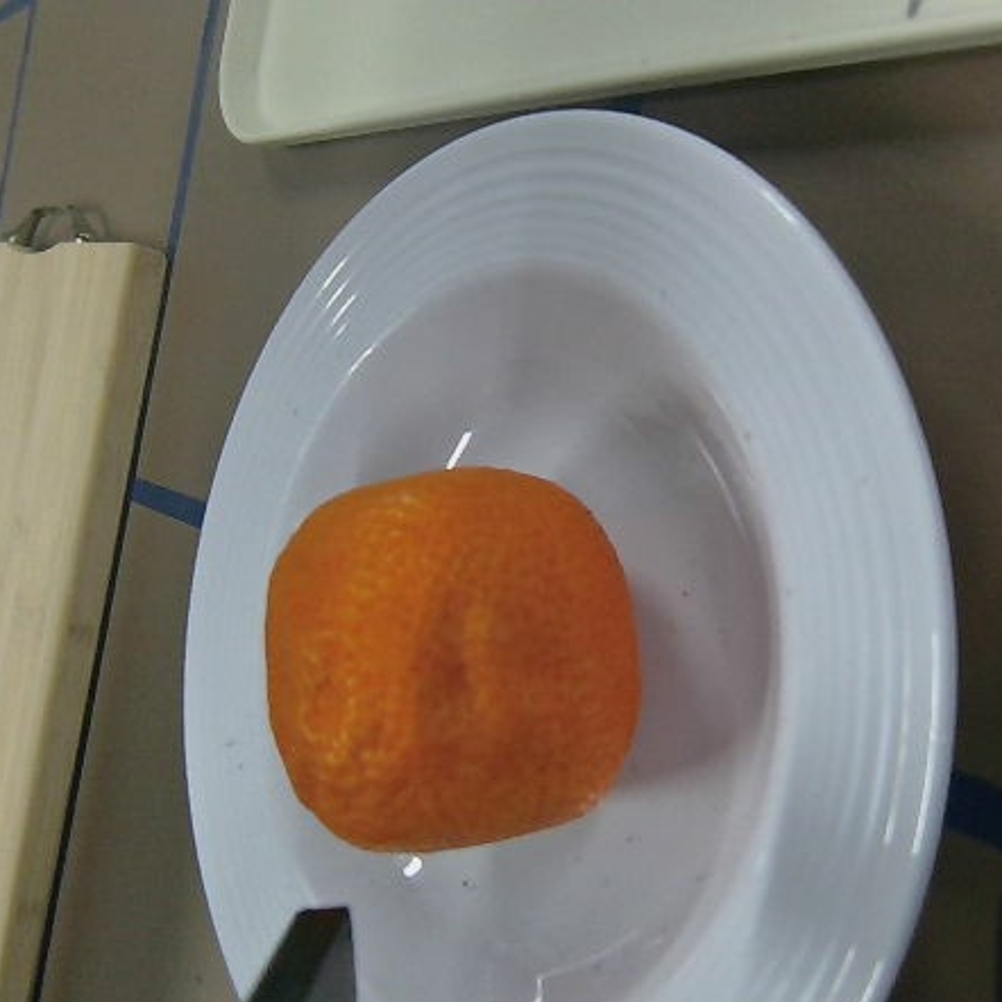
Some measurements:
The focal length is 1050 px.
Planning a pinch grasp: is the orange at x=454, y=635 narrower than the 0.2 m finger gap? Yes
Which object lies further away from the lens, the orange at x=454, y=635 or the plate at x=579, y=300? plate
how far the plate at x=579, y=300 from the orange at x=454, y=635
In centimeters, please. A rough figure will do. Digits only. 8
